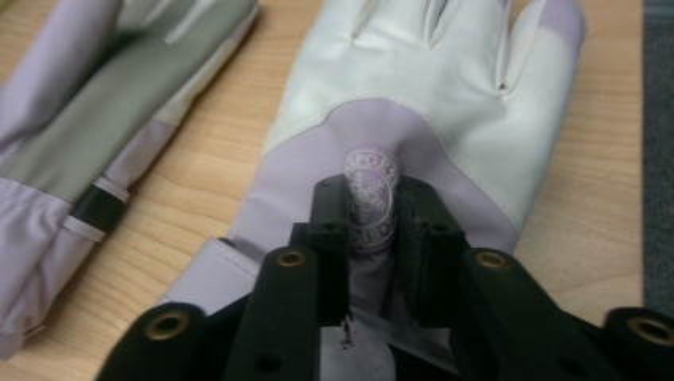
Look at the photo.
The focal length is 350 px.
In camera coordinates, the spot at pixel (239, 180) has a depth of 16.4 centimetres.
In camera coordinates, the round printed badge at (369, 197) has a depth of 9.3 centimetres.
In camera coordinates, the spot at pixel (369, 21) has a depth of 12.0 centimetres.
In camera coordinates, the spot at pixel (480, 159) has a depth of 10.4 centimetres.
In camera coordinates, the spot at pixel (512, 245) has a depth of 10.1 centimetres.
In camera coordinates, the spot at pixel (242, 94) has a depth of 19.0 centimetres.
